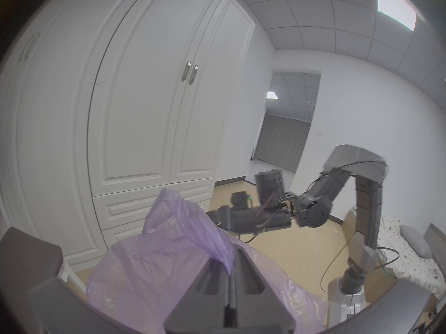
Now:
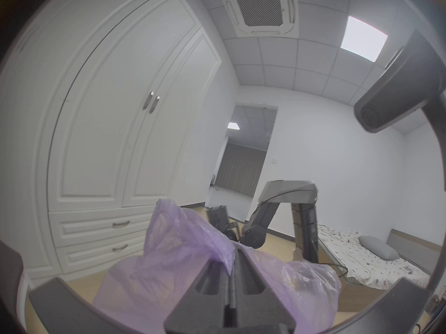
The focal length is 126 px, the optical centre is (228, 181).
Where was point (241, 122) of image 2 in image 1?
[280, 91]
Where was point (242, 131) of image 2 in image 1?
[281, 101]
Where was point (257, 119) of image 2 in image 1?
[297, 87]
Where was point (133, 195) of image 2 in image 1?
[180, 171]
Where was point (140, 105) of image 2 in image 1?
[179, 77]
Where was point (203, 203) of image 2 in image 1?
[244, 177]
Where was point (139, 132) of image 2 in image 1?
[181, 105]
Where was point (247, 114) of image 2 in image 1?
[285, 82]
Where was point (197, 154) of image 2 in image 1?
[237, 127]
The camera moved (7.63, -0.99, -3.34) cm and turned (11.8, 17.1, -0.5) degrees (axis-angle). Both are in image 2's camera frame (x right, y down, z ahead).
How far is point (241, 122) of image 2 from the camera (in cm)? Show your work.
Same point in image 1: (280, 91)
Lens distortion: too large to triangulate
Depth ~ 435.6 cm
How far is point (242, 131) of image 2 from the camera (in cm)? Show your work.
Same point in image 1: (281, 101)
Lens distortion: too large to triangulate
Depth ~ 510.4 cm
